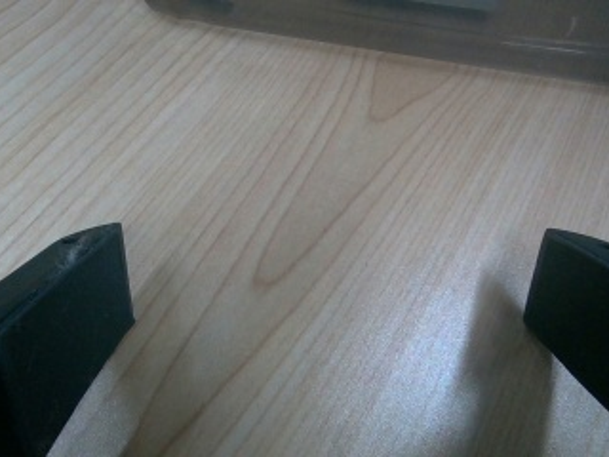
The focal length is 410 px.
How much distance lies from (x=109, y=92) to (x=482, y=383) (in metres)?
0.127

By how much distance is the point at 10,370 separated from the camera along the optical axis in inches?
2.10

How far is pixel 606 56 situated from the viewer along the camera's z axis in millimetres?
135

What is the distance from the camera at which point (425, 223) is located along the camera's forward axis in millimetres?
107

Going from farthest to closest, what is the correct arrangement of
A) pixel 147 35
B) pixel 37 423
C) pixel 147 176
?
1. pixel 147 35
2. pixel 147 176
3. pixel 37 423

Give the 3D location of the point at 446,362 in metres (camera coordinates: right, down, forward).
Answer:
(0.031, 0.030, 0.093)

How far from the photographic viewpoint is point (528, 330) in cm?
9.6

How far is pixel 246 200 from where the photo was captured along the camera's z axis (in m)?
0.108

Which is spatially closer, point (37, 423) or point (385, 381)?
point (37, 423)

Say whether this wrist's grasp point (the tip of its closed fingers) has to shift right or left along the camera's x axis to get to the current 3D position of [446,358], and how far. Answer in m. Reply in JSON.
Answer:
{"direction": "right", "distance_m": 0.026}

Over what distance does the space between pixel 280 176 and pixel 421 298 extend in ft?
0.156

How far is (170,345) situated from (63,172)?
0.058 meters

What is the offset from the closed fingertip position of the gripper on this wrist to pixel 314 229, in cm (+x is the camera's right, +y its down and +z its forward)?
(-0.3, -0.7, -0.8)

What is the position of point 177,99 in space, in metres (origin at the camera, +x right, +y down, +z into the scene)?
(-0.038, -0.038, 0.122)

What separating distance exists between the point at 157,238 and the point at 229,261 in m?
0.020

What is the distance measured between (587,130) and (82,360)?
141mm

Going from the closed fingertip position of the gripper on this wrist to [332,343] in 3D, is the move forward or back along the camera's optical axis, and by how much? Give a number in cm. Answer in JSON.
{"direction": "back", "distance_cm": 2.0}

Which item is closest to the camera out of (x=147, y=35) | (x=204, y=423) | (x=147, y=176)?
(x=204, y=423)

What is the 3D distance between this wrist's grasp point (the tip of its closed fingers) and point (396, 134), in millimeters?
41

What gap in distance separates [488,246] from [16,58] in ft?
0.497

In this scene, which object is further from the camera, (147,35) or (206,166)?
(147,35)

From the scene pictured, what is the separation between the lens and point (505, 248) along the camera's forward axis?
0.345 feet

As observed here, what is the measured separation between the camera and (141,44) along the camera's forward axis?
13.1 cm

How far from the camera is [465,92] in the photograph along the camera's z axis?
127mm

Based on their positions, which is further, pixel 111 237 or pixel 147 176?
pixel 147 176

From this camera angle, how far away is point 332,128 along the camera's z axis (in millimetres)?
119

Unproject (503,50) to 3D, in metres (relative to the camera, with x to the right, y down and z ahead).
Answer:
(0.064, -0.058, 0.135)
